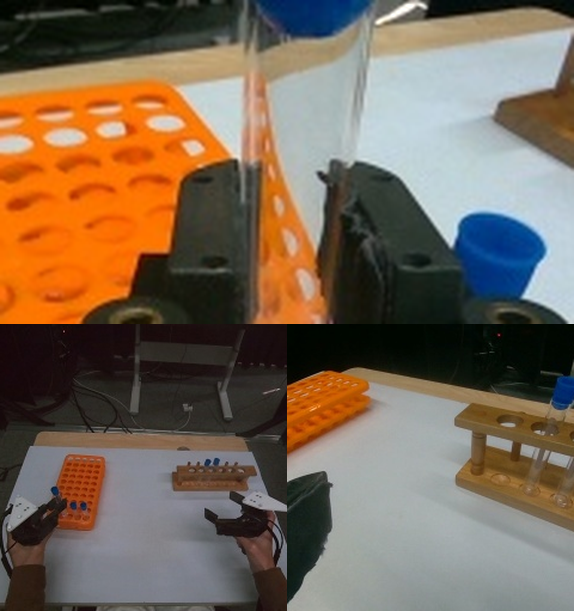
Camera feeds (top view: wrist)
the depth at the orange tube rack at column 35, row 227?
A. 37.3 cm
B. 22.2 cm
B
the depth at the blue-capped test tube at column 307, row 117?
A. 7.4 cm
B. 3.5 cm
A
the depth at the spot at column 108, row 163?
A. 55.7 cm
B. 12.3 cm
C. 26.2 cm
C
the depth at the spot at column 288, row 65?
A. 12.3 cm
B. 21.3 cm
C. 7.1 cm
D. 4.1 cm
C
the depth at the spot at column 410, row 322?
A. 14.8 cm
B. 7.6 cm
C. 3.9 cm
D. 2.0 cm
B
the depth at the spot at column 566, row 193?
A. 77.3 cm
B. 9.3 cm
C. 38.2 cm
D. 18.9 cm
C
